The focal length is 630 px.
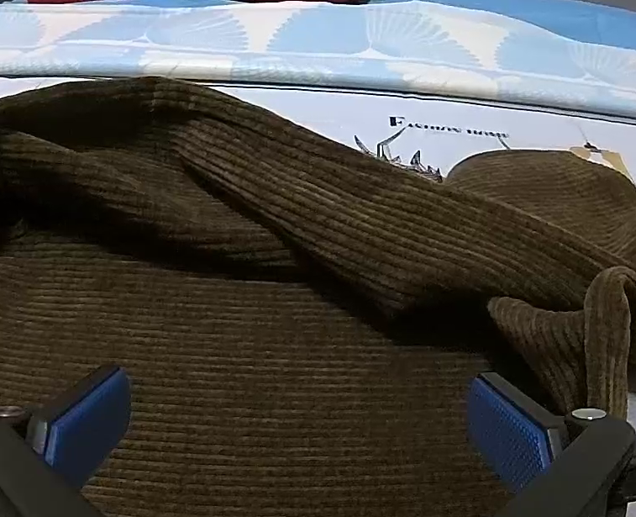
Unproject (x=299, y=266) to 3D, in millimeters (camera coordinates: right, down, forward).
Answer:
(-12, 5, 414)

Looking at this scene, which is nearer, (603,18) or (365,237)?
(365,237)

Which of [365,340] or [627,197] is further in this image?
[627,197]

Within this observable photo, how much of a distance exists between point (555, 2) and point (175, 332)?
101.5cm

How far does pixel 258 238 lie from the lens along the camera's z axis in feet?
1.368

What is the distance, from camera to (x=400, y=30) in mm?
841

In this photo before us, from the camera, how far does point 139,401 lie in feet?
1.103

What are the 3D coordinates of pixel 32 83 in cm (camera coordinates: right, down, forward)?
(-34.1, -20.6, 67.6)

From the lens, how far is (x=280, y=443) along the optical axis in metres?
0.322

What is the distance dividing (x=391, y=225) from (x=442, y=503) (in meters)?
0.168

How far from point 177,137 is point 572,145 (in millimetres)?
411

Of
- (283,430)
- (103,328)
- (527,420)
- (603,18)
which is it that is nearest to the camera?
(527,420)

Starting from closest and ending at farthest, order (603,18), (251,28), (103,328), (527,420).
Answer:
(527,420), (103,328), (251,28), (603,18)

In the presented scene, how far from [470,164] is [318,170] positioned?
0.150 m

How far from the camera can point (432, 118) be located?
64.8cm

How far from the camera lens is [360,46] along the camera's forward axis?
798mm

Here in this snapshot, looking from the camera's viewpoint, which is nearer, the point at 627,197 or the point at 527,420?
the point at 527,420

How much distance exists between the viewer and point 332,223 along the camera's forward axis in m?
0.392

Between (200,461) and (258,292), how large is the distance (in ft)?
0.438

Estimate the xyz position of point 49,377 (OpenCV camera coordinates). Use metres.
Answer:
(-0.156, 0.071, 0.342)

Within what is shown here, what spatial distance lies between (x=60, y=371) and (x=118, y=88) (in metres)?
0.223

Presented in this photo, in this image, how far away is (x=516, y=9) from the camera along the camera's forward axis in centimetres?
98.1

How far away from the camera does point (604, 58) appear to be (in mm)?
846
